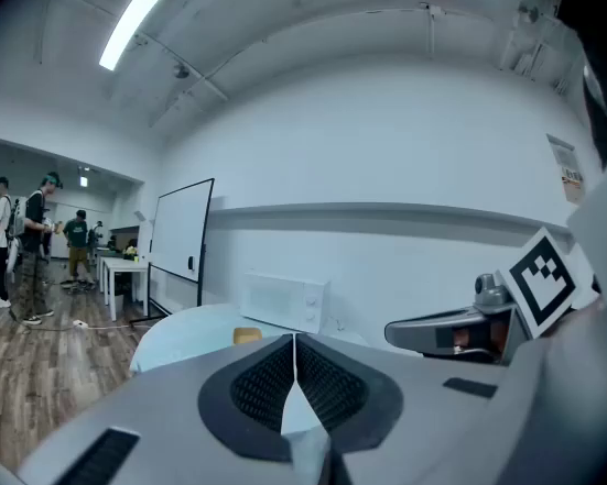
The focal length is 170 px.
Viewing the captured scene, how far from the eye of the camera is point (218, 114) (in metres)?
1.732

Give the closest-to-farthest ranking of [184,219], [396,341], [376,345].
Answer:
[396,341]
[376,345]
[184,219]

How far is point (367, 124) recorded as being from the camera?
1.003m

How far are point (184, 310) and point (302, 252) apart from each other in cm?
85.8

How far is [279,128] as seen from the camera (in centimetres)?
127.7

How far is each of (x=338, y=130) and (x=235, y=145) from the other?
1.015 m

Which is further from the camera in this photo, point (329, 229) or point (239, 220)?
point (239, 220)

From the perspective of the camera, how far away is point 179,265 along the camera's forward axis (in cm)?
130.1

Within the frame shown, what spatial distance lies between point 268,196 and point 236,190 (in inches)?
14.25

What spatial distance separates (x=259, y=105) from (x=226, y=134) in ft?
1.572

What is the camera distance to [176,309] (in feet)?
5.562

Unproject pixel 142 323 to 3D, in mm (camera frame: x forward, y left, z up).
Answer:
(1439, 2061, -1029)

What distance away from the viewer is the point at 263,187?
4.040 ft

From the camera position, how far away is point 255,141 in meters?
1.362

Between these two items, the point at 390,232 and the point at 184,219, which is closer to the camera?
the point at 390,232

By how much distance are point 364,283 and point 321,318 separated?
1.384 ft

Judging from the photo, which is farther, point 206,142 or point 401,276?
point 206,142

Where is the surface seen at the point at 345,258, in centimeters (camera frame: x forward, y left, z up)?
(108.8, -27.8, -10.8)

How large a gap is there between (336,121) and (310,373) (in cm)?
142.3

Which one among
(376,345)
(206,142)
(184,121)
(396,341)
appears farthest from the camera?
(184,121)

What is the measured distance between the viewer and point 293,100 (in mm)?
1277

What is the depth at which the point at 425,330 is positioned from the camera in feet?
0.403

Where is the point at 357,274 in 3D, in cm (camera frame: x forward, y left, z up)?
(104.5, -35.1, -20.4)
